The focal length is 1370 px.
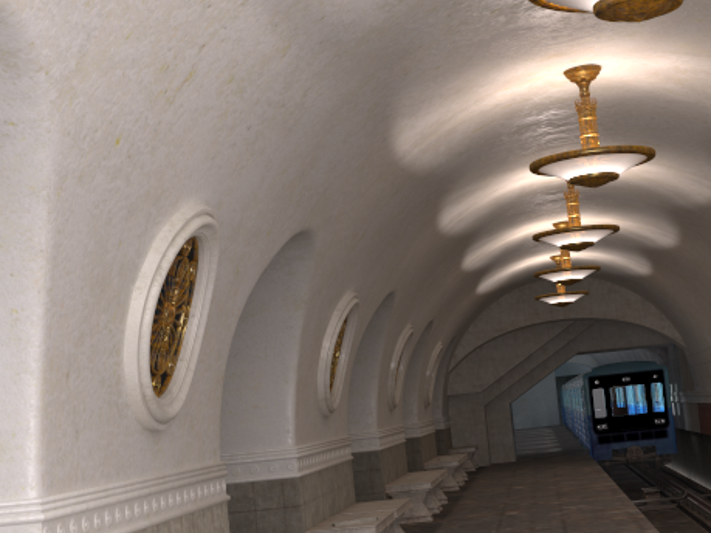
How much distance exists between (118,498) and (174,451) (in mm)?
1162

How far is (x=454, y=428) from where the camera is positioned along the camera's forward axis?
1242 inches

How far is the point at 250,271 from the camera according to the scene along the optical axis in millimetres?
9146

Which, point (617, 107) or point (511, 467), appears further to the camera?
point (511, 467)

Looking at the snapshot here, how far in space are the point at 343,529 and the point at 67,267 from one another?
20.4 ft

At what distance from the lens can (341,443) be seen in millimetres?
14193

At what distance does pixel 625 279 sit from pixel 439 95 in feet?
60.8

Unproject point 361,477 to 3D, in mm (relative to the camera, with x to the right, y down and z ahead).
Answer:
(82, 2711, 17542)

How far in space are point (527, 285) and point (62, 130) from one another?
25.1 metres

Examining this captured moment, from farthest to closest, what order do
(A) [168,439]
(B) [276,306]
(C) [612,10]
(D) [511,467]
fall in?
(D) [511,467] > (B) [276,306] > (A) [168,439] > (C) [612,10]

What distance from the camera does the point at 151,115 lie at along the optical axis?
20.2 feet

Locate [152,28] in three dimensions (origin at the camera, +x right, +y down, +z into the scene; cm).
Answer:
(-82, -96, 563)

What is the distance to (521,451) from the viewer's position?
37721 mm

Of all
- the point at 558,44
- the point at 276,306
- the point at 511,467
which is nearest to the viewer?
the point at 558,44

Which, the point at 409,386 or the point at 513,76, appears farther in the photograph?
the point at 409,386

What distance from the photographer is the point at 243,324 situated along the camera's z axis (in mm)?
11546

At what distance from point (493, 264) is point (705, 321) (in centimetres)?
453

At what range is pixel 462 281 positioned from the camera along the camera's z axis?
22.1 m

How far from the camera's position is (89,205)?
593 centimetres

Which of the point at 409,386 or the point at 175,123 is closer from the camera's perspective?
the point at 175,123

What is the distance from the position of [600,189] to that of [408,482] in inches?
179

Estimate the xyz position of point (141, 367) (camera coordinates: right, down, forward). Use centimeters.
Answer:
(-107, 51, 693)

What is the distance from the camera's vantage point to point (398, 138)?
10.7 meters
